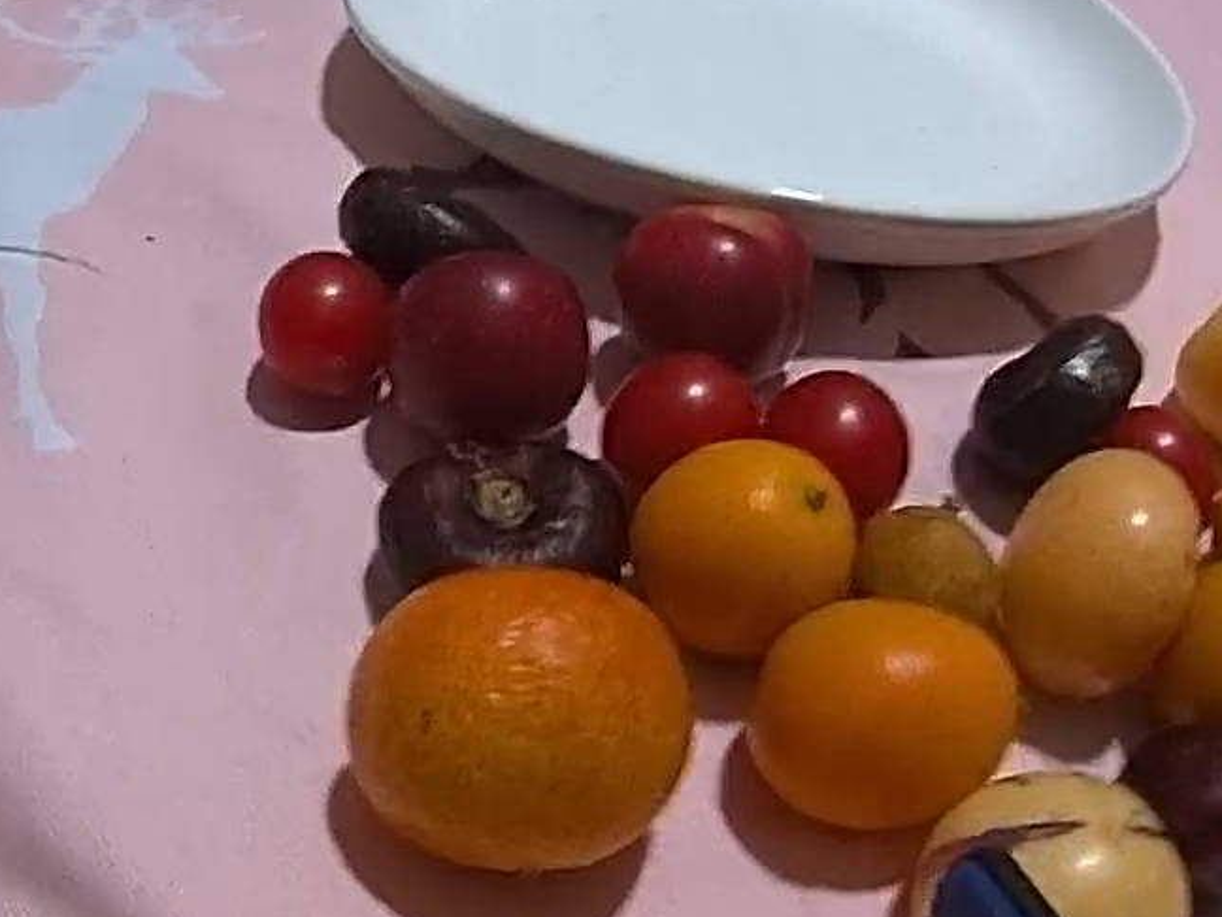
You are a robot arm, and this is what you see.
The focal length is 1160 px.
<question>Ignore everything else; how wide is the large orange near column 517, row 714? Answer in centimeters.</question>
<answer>My estimate is 4.5 cm.</answer>
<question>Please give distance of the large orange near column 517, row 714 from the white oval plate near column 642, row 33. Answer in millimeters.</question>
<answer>Somewhere around 278 mm.</answer>
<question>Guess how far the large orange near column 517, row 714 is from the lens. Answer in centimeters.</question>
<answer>That's 14.0 cm.</answer>
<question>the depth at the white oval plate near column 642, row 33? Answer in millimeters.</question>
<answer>Looks like 342 mm.</answer>
